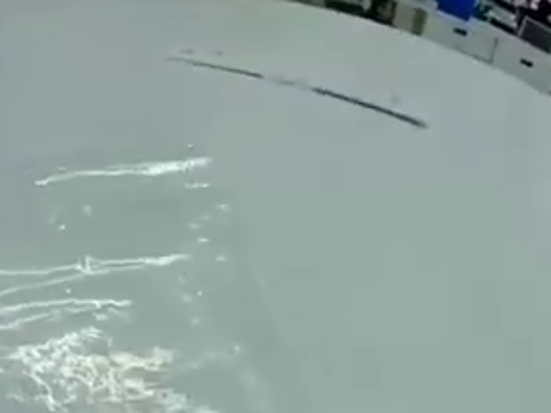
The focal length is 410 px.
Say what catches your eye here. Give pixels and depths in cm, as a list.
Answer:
- white counter (511,255): 25.6 cm
- zip bag (97,371): 14.1 cm

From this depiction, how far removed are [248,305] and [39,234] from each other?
0.392 ft

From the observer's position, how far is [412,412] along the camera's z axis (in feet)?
0.500

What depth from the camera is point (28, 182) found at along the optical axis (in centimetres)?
22.8

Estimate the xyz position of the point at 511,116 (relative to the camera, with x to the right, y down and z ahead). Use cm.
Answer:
(35.8, -14.5, 53.3)

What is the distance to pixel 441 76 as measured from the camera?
0.601 metres

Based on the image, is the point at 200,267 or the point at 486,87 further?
the point at 486,87

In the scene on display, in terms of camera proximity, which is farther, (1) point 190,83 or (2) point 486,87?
(2) point 486,87

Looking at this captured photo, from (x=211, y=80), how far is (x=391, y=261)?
26.5cm

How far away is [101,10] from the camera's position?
0.657 m

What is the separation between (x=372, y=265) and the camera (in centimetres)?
22.0

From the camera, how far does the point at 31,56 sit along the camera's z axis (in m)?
0.427

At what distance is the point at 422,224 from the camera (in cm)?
26.0

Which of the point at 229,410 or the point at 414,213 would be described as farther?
the point at 414,213

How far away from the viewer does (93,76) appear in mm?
377

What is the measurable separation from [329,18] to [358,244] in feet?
2.329

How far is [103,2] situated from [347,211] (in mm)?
749

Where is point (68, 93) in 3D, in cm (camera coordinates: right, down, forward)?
(-18.8, -11.3, 33.9)
